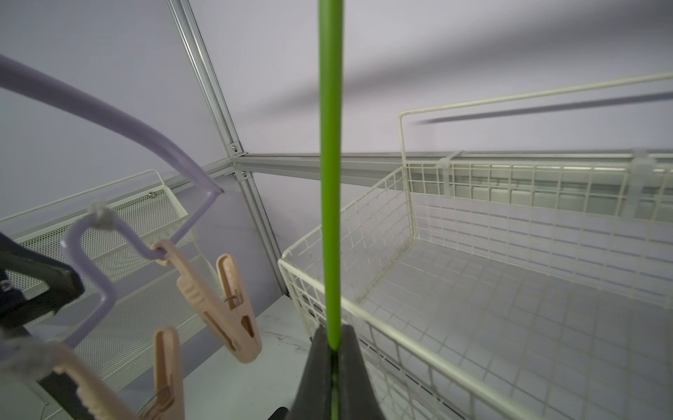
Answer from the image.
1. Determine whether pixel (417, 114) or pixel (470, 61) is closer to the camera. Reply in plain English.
Pixel (470, 61).
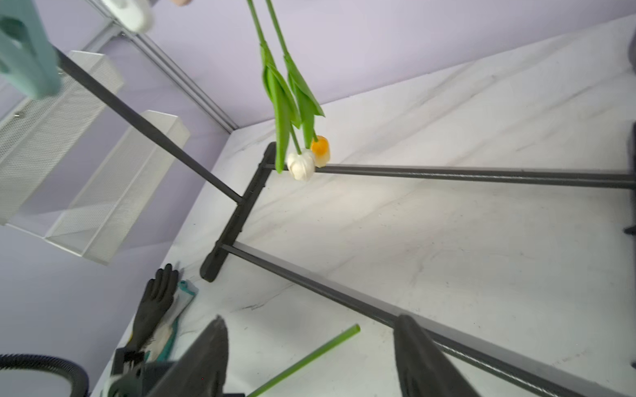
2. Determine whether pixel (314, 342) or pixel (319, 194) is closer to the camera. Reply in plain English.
Pixel (314, 342).
